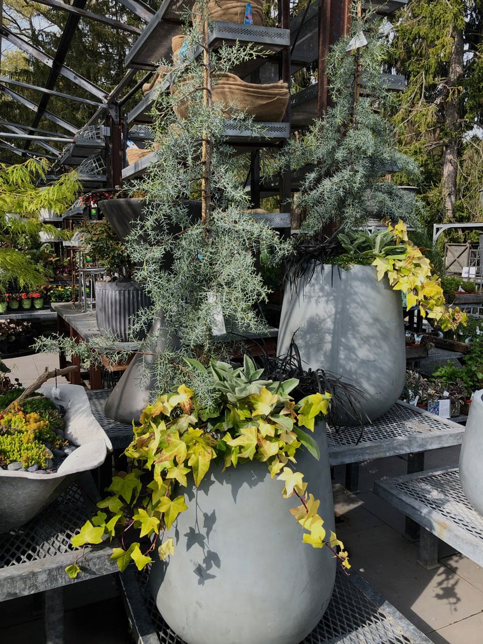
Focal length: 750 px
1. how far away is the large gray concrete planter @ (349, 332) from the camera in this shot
about 262.5 cm
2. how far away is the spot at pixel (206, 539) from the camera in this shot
about 198.4 cm
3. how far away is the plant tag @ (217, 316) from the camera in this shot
about 210.6 cm
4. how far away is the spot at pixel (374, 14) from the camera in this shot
about 305.2 cm
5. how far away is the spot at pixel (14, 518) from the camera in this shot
about 208.5 cm
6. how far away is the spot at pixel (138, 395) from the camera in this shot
about 260.1 cm
